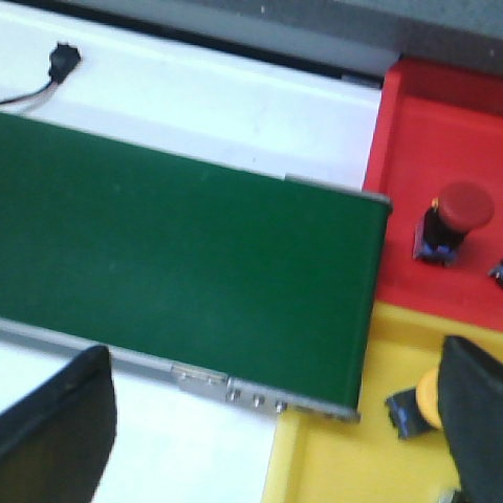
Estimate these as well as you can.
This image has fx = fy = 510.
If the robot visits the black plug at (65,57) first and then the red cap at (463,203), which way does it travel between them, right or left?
right
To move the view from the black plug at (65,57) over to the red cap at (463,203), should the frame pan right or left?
right
